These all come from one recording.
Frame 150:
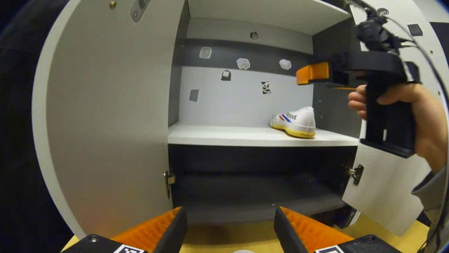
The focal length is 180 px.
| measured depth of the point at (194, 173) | 21.7in |
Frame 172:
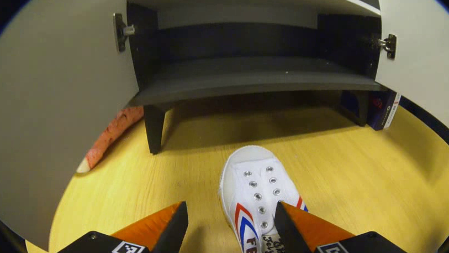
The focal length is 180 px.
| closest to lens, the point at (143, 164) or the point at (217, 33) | the point at (143, 164) |
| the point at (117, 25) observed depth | 5.5in |
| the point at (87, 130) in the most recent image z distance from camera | 4.4in |
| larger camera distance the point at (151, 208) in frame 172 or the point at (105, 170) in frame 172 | the point at (105, 170) in frame 172 |
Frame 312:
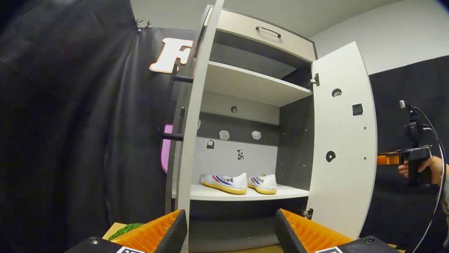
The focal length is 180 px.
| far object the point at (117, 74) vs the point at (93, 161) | the point at (117, 74) |
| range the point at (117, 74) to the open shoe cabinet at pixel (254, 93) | 29.6in |
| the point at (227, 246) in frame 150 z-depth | 13.6in |
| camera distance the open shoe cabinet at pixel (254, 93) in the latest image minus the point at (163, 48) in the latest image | -8.0in |
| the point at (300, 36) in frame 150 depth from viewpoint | 21.6in |
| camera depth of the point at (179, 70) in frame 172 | 13.3in |
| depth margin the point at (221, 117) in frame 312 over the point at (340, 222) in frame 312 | 16.0in |
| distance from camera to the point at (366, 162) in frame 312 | 13.9in |
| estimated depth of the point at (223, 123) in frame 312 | 30.3in |
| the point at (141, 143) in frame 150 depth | 7.3in |
